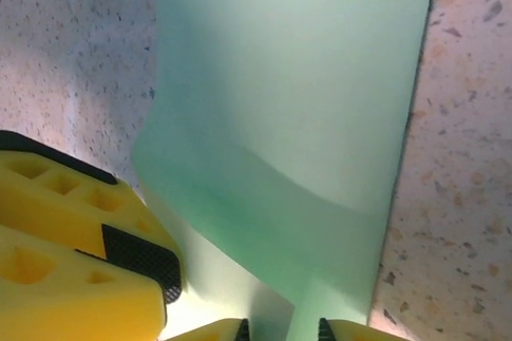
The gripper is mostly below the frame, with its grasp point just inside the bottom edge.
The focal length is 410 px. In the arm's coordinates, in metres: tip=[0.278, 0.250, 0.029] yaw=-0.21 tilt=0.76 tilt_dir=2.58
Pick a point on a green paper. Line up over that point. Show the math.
Green paper: at (270, 140)
Going straight down, the gripper lands at: (339, 301)
Error right in the picture ≈ -0.023 m
Error up in the picture ≈ 0.041 m
Picture right, in the arm's axes = (cos(yaw), sin(yaw)) = (cos(-0.21), sin(-0.21)) = (0.978, -0.208)
Picture up, in the arm's axes = (-sin(yaw), cos(yaw)) = (0.208, 0.978)
Move = error right × picture right + error up × picture up = -0.023 × (0.978, -0.208) + 0.041 × (0.208, 0.978) = (-0.014, 0.045) m
Target = tip + move = (0.278, 0.250) + (-0.014, 0.045) = (0.264, 0.295) m
Length of the move = √((-0.014)² + 0.045²) = 0.047 m
Lined up to begin with (within 0.02 m)? 0.047 ≥ 0.02, so no
